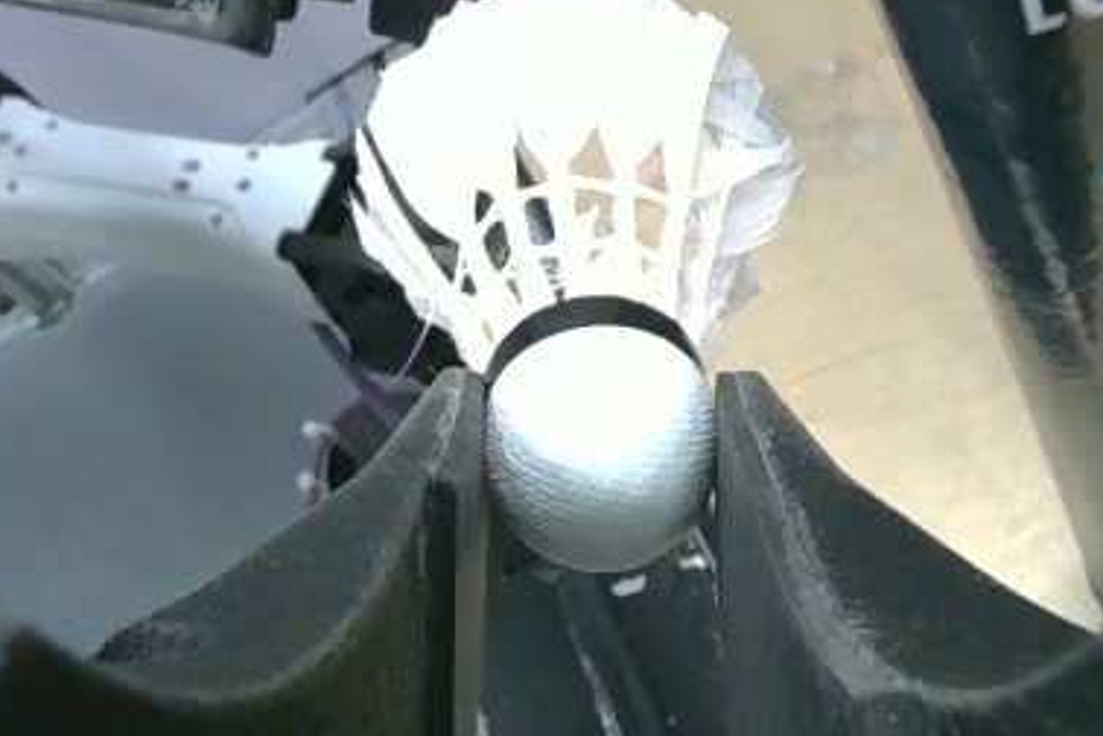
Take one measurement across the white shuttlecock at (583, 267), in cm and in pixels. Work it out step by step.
True span ≈ 5.3 cm
Endpoints: (453, 336), (791, 157)
Span in pixels = √((791 - 453)² + (336 - 157)²) = 382 px
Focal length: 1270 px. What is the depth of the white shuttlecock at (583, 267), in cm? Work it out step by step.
Distance from the camera = focal length · true span / span in pixels = 1270 · 5.3 / 382 = 17.6 cm
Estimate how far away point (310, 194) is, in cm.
50.8
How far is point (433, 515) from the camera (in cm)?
10.2
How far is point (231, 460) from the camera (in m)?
0.656
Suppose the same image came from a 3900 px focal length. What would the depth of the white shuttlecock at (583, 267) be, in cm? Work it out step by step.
Distance from the camera = focal length · true span / span in pixels = 3900 · 5.3 / 382 = 54.1 cm
